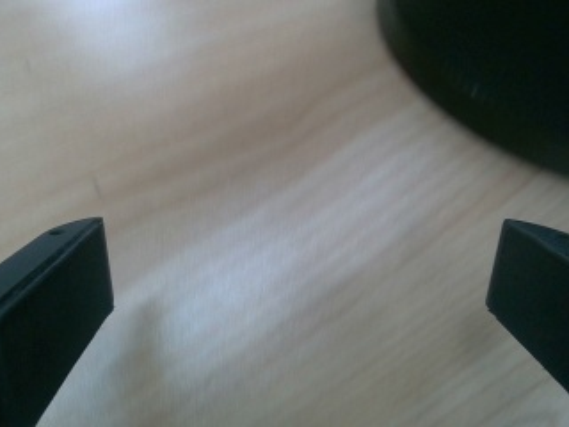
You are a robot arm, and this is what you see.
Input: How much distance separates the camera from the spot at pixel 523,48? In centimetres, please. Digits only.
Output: 17.8
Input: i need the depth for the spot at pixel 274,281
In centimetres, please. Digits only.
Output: 13.0
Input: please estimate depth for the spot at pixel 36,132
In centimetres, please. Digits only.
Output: 14.8
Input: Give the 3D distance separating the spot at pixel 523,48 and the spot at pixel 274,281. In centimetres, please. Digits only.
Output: 15.4
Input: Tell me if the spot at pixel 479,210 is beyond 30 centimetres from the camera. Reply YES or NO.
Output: NO.
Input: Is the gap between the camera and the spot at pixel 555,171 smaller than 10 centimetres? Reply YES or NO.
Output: NO.
